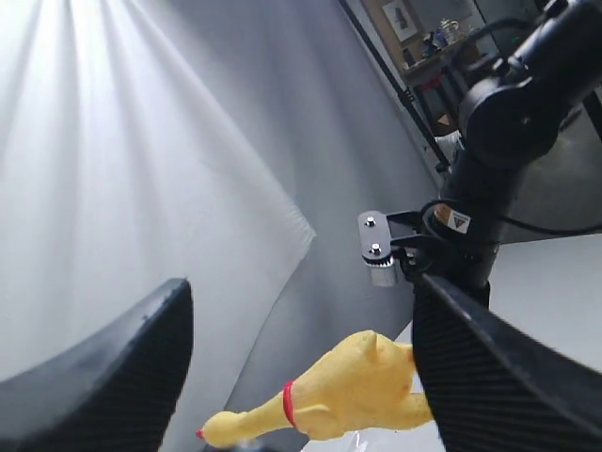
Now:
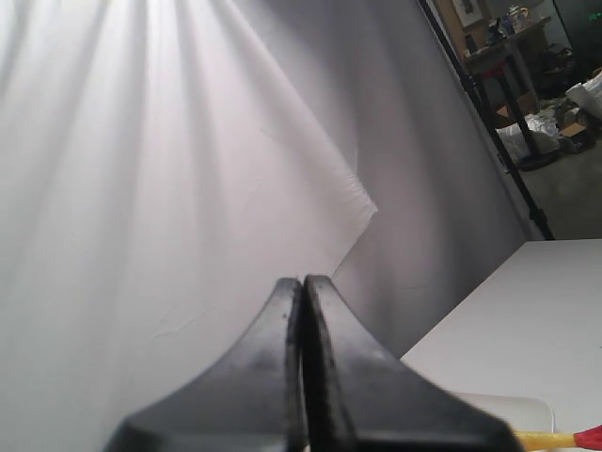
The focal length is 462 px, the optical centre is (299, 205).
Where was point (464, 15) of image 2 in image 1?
[399, 30]
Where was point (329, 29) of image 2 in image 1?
[263, 56]
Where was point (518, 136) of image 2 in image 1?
[459, 143]
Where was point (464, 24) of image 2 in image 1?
[400, 38]
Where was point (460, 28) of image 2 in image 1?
[397, 43]
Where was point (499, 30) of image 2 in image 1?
[434, 43]
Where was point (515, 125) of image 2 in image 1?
[457, 132]
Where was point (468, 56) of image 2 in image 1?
[407, 68]
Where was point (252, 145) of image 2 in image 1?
[192, 176]
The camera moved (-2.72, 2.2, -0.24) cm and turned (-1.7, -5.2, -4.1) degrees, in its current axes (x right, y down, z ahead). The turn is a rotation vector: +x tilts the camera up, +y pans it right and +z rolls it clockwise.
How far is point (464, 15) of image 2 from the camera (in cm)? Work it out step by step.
Same point in image 1: (399, 30)
Lens distortion: small
With the camera's turn undone = (399, 30) rotated by (1.7, 5.2, 4.1) degrees = (459, 19)
Disparity in x = 459 - 464 = -5 px, too small to triangulate
Depth ≈ 344.9 cm
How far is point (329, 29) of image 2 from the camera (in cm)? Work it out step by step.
Same point in image 1: (263, 56)
Lens distortion: small
With the camera's turn undone = (263, 56) rotated by (1.7, 5.2, 4.1) degrees = (316, 40)
Disparity in x = 316 - 329 = -13 px
Pixels from centre = 316 - 299 = 17 px
Depth = (focal length × move right - pixels from centre × move ahead) / disparity = (462 × (-2.72) - 17 × (-0.24)) / (-13) = (-1256.64 - (-4.08)) / (-13) = -1252.56 / (-13) = 96.4 cm
